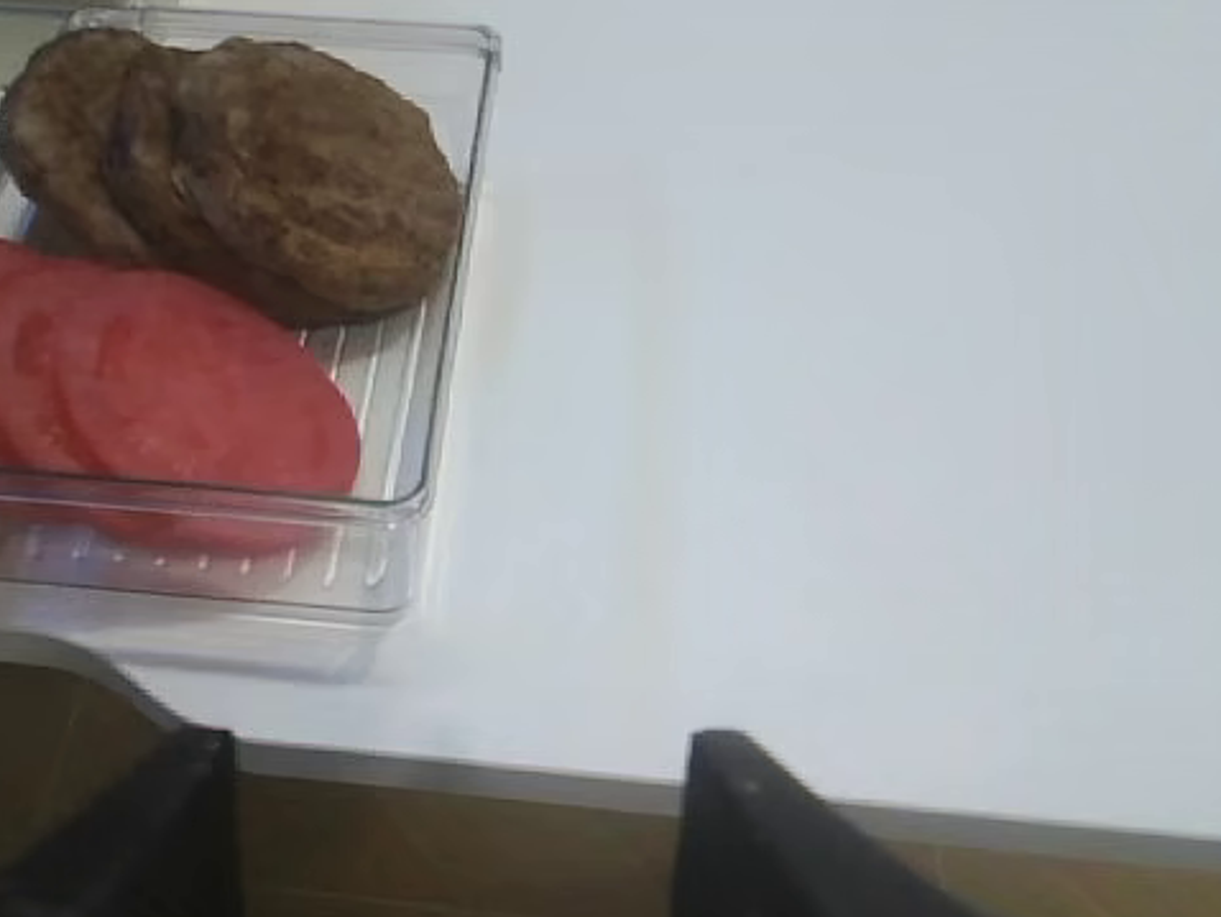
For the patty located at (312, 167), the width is 3.4 in.
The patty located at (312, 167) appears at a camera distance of 14.1 in.
